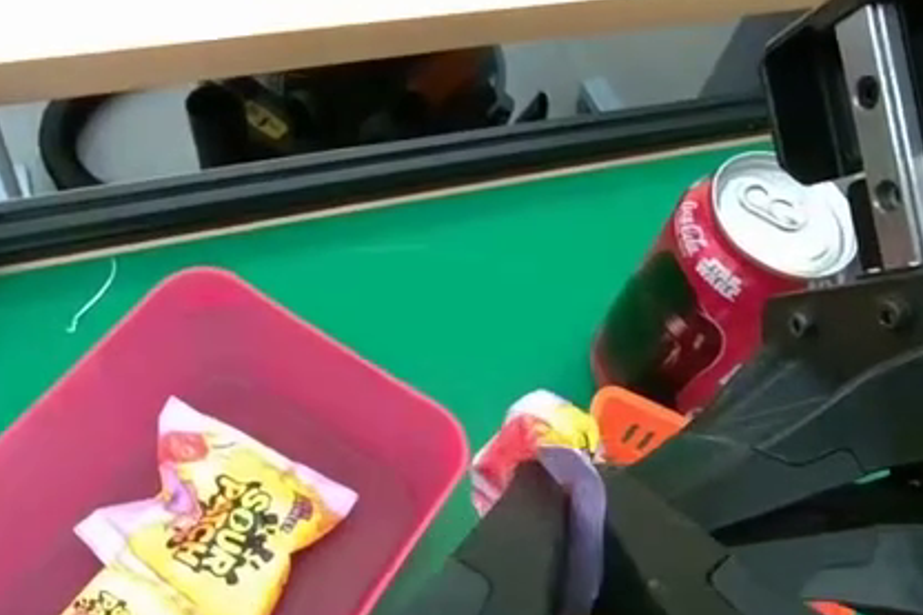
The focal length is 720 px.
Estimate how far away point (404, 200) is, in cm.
37.7
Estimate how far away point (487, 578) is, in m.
0.069
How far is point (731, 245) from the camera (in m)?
0.241
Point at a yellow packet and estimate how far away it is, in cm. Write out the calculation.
Pixel: (256, 505)
Edges: (184, 595), (264, 447)
Span in pixels = √((264 - 184)² + (595 - 447)²) = 168 px
Physical span ≈ 5.8 cm
Distance from the camera = focal length × physical span / span in pixels = 720 × 5.8 / 168 = 24.9 cm
